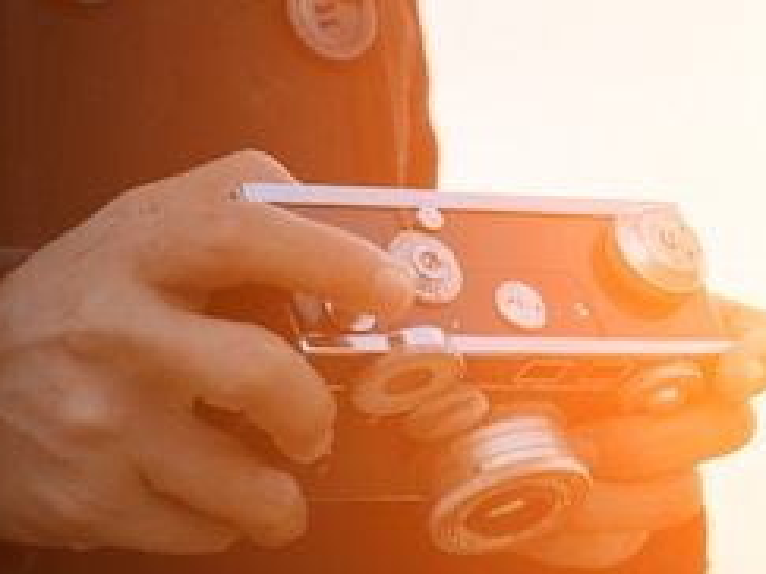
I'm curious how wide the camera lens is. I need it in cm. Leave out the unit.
4.2

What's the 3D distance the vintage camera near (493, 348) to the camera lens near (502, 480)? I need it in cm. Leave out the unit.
3.5

